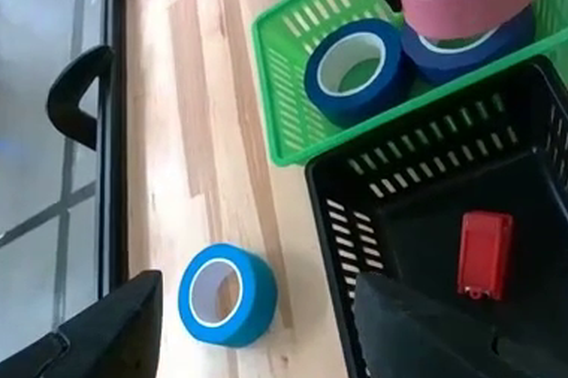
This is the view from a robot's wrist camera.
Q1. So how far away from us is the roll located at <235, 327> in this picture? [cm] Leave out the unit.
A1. 27.9

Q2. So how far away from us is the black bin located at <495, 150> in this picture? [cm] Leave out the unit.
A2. 23.5

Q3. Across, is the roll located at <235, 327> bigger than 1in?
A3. Yes.

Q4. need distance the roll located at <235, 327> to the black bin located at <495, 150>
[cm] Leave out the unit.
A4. 16.5

